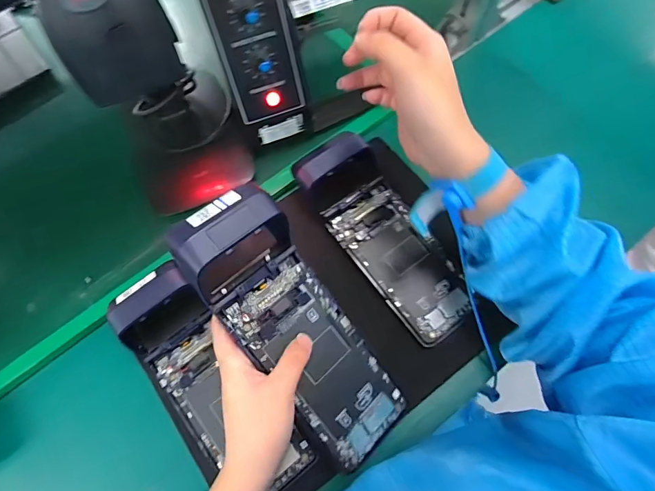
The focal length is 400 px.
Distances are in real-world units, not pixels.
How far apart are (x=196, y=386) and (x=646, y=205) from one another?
1.104m

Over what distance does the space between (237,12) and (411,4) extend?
29.4cm

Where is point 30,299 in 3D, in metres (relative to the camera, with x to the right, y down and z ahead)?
(-0.302, 0.055, 0.404)

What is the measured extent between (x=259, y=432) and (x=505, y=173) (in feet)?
0.832

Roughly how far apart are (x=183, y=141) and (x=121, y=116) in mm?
72

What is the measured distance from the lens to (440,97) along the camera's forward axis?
0.854 ft

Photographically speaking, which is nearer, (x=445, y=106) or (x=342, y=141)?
(x=445, y=106)

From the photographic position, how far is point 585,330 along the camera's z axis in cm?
29.0

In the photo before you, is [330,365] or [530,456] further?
[330,365]

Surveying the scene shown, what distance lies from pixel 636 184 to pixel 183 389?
45.33 inches

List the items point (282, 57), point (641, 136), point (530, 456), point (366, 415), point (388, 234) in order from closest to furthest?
point (530, 456) < point (366, 415) < point (282, 57) < point (388, 234) < point (641, 136)

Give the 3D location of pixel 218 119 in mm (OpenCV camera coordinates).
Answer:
(-124, -142, 452)

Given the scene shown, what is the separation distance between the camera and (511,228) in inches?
11.19

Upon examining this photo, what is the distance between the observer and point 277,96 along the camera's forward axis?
1.264 feet

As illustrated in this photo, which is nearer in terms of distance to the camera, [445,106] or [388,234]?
[445,106]

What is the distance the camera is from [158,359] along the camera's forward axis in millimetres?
370

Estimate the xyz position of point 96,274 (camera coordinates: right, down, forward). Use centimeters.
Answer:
(-23.9, 3.0, 41.2)

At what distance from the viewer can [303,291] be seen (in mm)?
316

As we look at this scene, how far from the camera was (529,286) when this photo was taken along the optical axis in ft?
1.001

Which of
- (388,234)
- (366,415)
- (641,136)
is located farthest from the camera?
(641,136)

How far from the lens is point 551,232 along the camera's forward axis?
296mm

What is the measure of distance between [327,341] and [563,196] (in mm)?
211

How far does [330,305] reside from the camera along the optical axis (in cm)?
32.5
